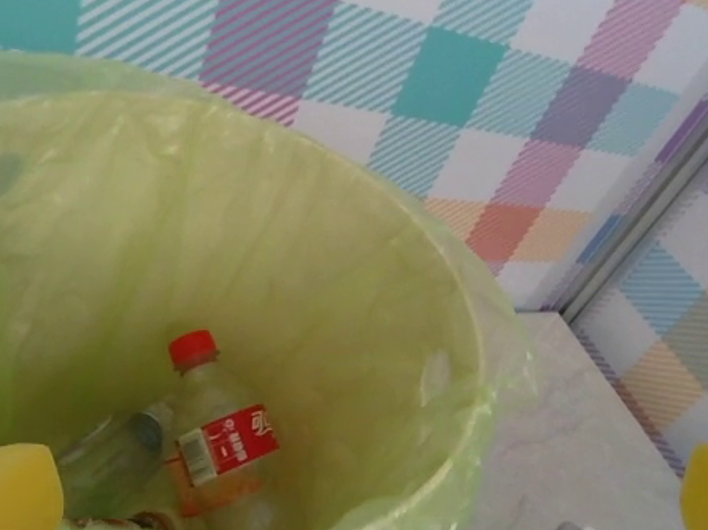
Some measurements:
Determine the left-right offset of the bin at (486, 337) from the fingertips. -> right by 2.2 inches
how much further does the gripper need to advance to be level with the bin at (486, 337) -> 6.7 inches
